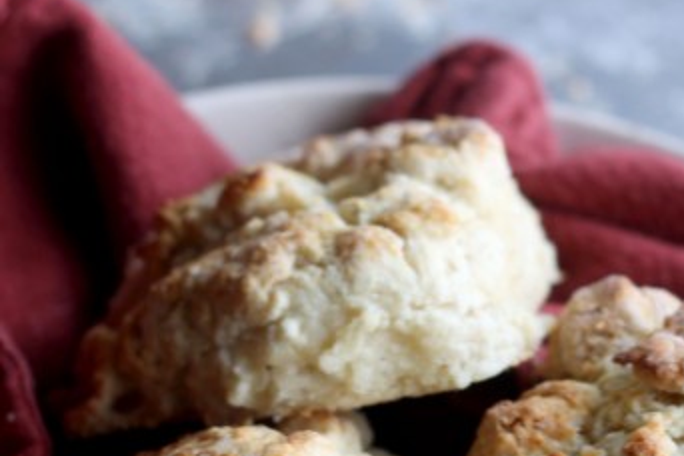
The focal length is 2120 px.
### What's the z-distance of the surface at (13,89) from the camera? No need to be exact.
Depth: 39 cm.

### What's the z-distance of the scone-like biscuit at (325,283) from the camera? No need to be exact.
Depth: 30 cm.

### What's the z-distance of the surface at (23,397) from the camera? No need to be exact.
Depth: 34 cm.

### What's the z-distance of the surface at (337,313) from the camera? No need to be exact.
Depth: 30 cm.

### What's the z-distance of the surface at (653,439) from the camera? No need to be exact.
Depth: 29 cm.

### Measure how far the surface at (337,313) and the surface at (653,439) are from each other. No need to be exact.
Close to 5 cm.

